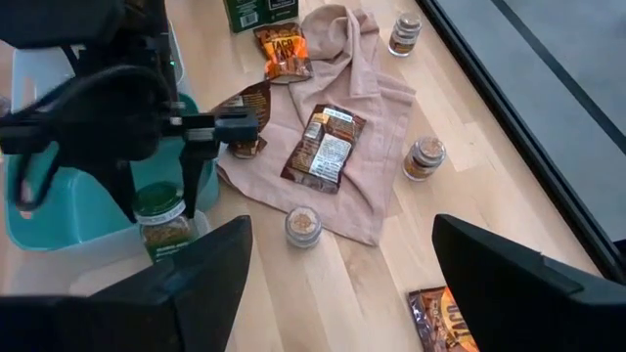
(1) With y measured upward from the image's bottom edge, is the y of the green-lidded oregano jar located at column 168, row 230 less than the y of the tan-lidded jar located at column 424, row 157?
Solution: yes
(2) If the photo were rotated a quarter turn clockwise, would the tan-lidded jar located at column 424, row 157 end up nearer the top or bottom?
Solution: bottom
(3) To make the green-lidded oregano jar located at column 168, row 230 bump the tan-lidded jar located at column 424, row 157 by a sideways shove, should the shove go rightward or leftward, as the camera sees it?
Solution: rightward
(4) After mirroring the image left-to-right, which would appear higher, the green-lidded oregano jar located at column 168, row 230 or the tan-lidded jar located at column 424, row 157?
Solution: the tan-lidded jar
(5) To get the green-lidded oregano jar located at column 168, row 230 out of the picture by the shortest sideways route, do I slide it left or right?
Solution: left
